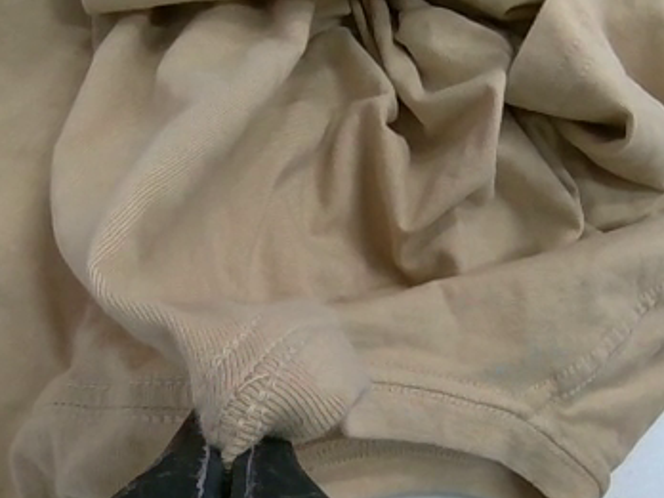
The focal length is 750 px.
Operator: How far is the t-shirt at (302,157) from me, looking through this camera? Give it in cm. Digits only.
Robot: 27.1
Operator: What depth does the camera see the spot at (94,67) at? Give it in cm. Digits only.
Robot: 24.8
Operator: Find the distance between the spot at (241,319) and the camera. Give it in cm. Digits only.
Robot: 13.1
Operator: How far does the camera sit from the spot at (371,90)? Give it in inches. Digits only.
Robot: 11.1
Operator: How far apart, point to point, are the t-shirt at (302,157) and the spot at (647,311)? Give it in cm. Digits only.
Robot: 13.7
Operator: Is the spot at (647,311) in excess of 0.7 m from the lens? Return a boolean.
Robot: False
